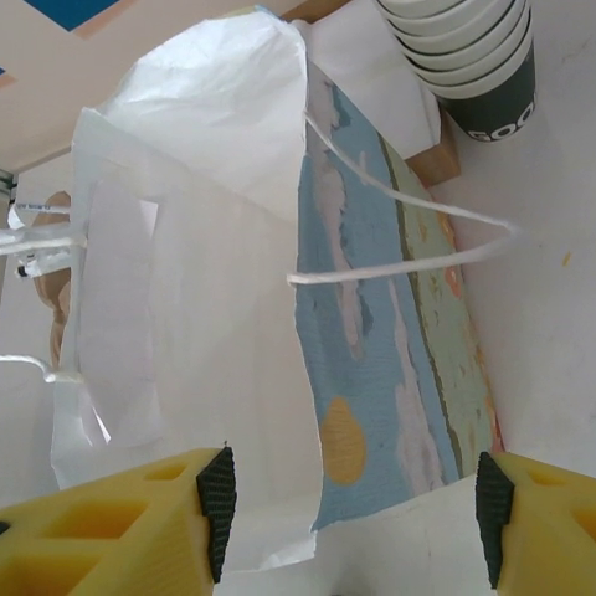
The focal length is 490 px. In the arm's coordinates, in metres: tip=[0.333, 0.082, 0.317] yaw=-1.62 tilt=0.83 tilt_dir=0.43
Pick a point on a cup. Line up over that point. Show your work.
Cup: pixel (491, 106)
Spot straight below the gripper: (539, 433)
Offset right in the image ~ -0.005 m
Offset up in the image ~ 0.230 m
Image right, in the arm's axes = (cos(yaw), sin(yaw)) = (cos(-1.62), sin(-1.62)) = (-0.049, -0.999)
Image up, in the arm's axes = (-sin(yaw), cos(yaw)) = (0.999, -0.049)
Move = offset right * image right + offset up * image up = -0.005 * (-0.049, -0.999) + 0.230 * (0.999, -0.049) = (0.230, -0.006) m
Target = tip + move = (0.333, 0.082) + (0.230, -0.006) = (0.563, 0.076) m
Length of the move = sqrt(0.230**2 + (-0.006)**2) = 0.230 m
Lined up before moving (within 0.02 m)? 0.230 >= 0.02, so no
